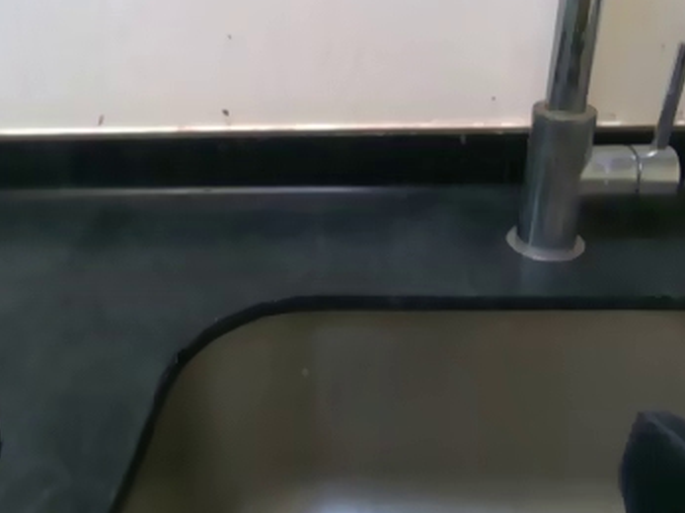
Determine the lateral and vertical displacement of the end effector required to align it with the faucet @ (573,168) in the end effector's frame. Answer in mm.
Right: 152 millimetres; down: 87 millimetres
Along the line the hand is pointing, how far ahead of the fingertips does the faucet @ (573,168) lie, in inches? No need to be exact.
11 inches
